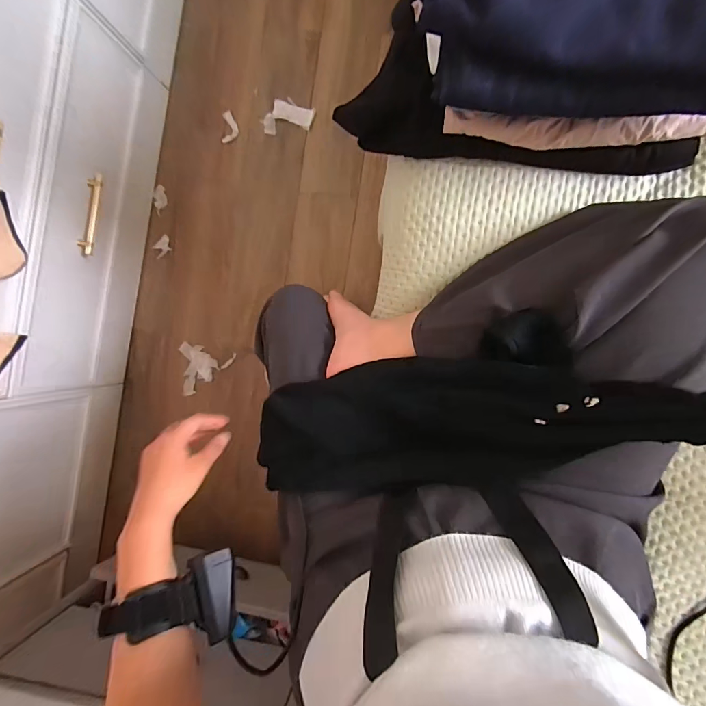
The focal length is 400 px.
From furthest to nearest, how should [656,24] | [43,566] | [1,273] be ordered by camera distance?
[43,566] > [1,273] > [656,24]

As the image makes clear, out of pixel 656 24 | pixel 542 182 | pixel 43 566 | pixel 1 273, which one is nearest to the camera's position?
pixel 656 24

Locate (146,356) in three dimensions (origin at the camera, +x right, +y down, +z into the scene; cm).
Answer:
(-52.8, 0.7, 104.4)

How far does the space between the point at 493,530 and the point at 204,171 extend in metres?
1.05

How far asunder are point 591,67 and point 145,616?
1.838 feet

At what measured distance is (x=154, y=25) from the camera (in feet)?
3.08

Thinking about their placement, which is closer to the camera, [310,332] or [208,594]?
[208,594]

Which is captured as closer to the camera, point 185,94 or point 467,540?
point 467,540

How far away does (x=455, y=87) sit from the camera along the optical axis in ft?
1.14

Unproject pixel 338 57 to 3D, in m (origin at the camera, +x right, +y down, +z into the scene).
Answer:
(-0.035, -0.735, 0.958)

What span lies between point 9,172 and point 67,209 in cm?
11.7

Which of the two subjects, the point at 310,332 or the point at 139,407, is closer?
the point at 310,332

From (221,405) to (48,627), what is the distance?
1.609 feet

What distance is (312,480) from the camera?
0.44 m

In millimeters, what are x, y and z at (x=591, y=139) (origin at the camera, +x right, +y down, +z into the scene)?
(252, -226, 398)

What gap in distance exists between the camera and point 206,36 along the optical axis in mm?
994

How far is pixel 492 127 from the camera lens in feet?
1.35

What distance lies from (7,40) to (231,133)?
437 millimetres

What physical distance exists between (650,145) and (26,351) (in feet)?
3.40

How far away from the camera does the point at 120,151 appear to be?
0.90 metres

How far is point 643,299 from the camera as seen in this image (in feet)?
1.10

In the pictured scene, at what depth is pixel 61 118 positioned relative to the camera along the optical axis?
759 millimetres

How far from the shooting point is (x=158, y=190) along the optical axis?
102.3cm
